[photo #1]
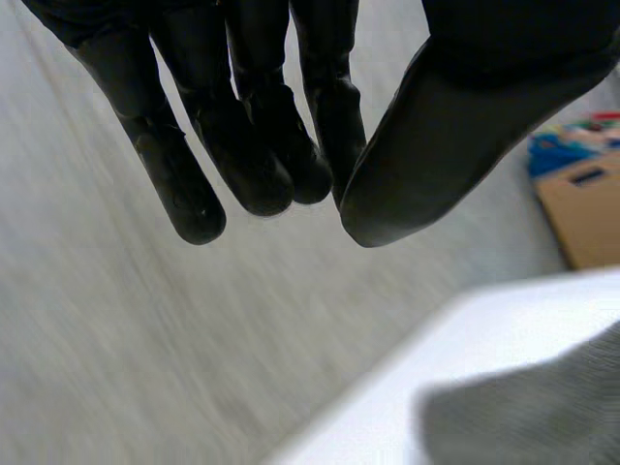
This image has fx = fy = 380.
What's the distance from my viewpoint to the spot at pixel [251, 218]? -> around 26.8 inches
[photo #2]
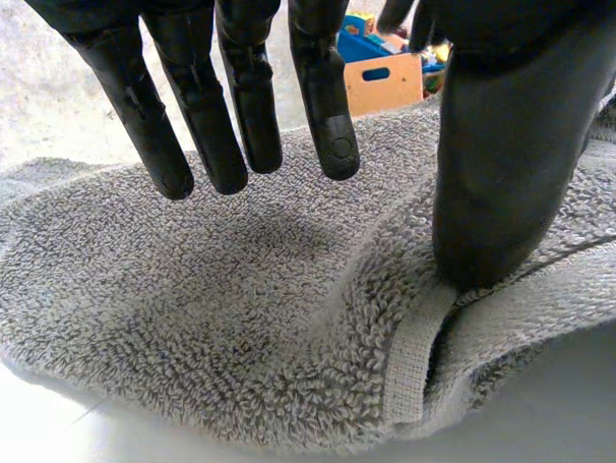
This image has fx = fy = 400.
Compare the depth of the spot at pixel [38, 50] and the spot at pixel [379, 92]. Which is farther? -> the spot at pixel [379, 92]
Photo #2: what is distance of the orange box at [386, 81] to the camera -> around 46.1 inches
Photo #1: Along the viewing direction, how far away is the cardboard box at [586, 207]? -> around 43.8 inches
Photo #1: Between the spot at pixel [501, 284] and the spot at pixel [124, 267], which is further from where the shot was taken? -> the spot at pixel [501, 284]
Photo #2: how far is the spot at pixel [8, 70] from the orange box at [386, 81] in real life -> around 36.0 inches
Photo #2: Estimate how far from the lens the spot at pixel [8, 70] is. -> around 22.6 inches
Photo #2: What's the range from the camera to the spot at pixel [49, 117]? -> around 24.5 inches
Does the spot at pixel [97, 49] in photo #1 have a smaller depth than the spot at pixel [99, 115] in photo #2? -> yes
